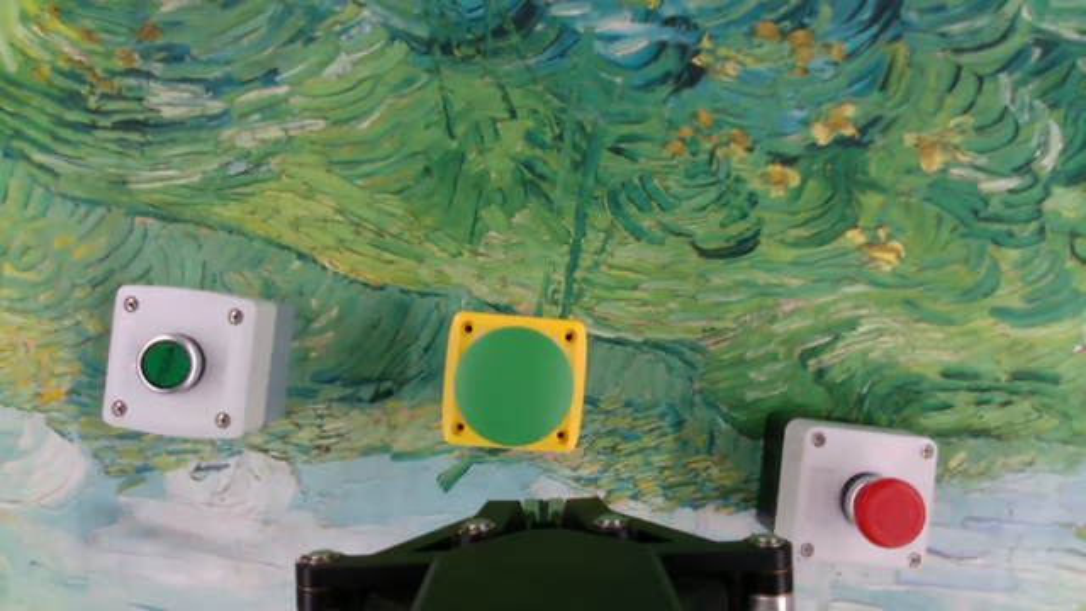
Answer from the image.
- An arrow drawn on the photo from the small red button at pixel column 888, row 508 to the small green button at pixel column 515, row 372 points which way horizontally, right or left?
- left
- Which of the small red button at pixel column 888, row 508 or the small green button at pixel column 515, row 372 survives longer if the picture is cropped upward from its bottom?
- the small green button
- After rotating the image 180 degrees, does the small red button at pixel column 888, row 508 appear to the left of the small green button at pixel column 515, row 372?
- yes
